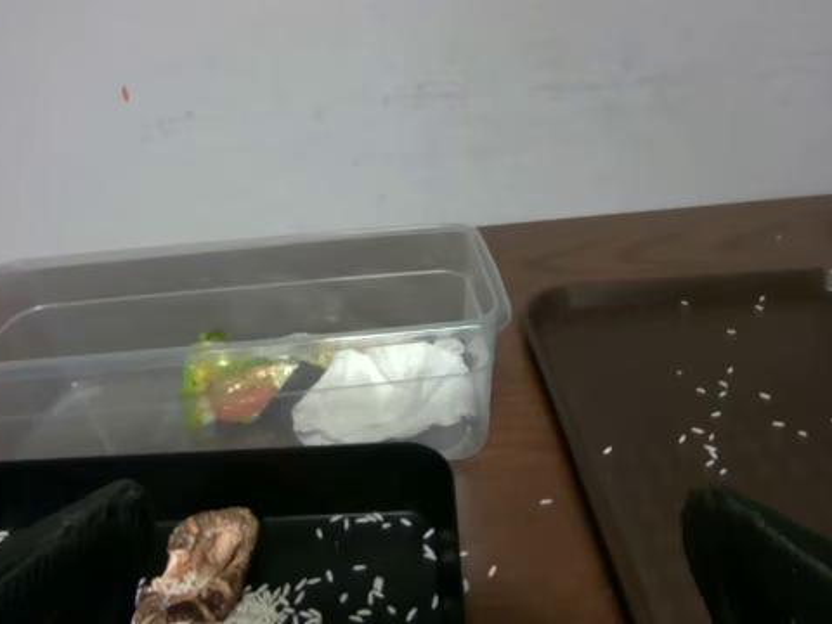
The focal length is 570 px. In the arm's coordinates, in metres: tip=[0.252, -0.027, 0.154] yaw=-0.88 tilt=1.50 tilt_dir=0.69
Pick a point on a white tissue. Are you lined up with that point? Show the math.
White tissue: at (392, 390)
Going straight down, the gripper lands: below the picture
Offset right in the picture ≈ -0.020 m
Offset up in the picture ≈ 0.166 m
Picture right, in the arm's axes = (cos(yaw), sin(yaw)) = (cos(-0.88), sin(-0.88)) = (0.637, -0.771)
Picture up, in the arm's axes = (-sin(yaw), cos(yaw)) = (0.771, 0.637)
Move = offset right × picture right + offset up × picture up = -0.020 × (0.637, -0.771) + 0.166 × (0.771, 0.637) = (0.115, 0.121) m
Target = tip + move = (0.252, -0.027) + (0.115, 0.121) = (0.367, 0.094) m
Distance to move = √(0.115² + 0.121²) = 0.167 m
Lined up (within 0.02 m)? 0.167 ≥ 0.02, so no
